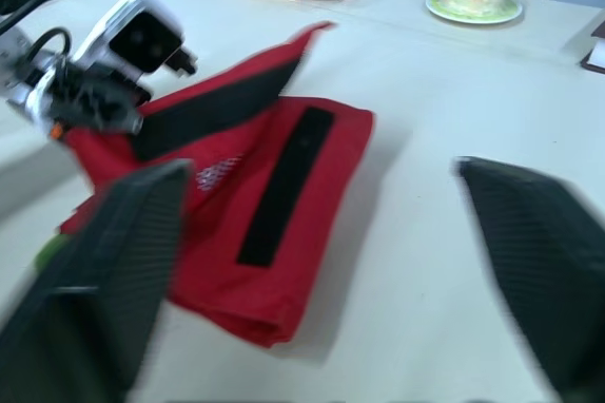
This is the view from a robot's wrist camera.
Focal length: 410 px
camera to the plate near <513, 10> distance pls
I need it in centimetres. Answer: 52.4 cm.
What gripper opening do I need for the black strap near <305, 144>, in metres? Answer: 0.022 m.
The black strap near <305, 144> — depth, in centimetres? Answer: 27.5 cm.
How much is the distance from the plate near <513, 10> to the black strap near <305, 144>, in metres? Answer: 0.415 m.
